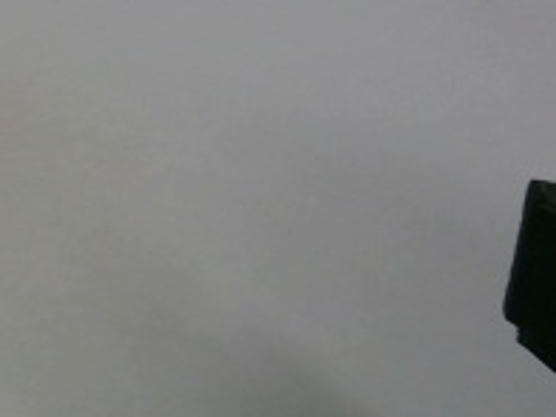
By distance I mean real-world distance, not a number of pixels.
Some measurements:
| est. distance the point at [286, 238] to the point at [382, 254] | 2.6 centimeters |
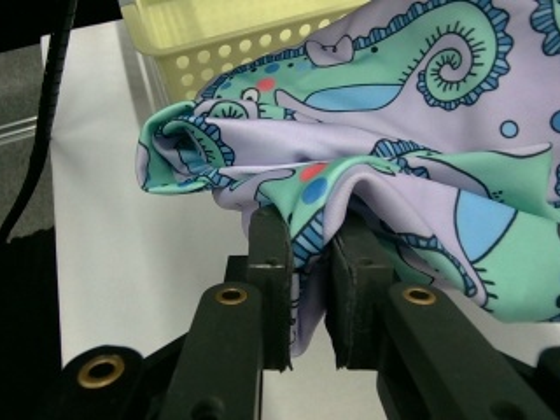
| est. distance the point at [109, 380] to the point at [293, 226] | 5.1 centimeters |
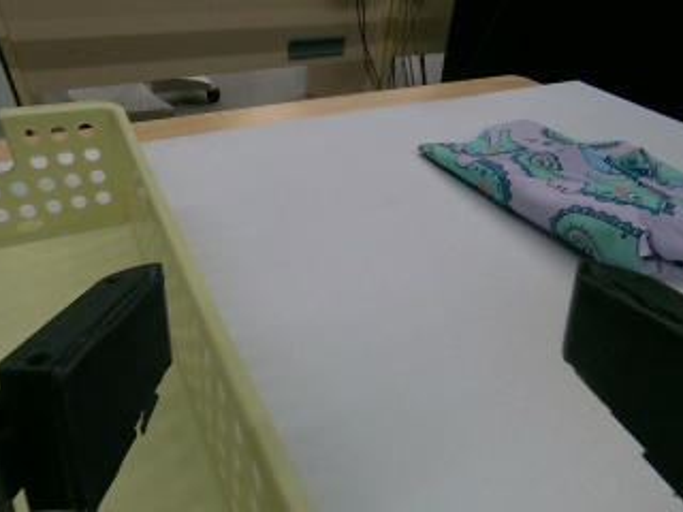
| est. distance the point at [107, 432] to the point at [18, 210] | 26.9 centimeters |
